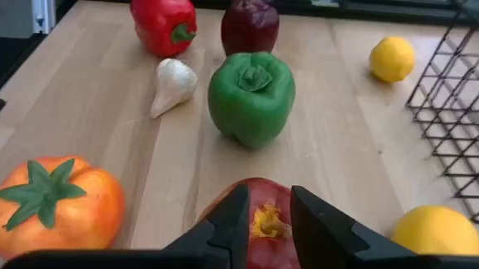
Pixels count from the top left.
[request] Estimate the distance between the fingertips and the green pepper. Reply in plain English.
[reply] approx 0.133 metres
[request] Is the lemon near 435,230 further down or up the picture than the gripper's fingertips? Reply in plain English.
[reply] In the picture, the lemon near 435,230 appears further down.
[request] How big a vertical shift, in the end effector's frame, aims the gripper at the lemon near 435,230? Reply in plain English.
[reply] Around 0.060 metres down, I think.
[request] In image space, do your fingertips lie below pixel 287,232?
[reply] No.
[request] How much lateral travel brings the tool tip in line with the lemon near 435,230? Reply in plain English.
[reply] Just about 0.119 metres to the right.
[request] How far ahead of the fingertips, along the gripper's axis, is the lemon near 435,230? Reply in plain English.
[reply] 0.055 metres along the approach axis.
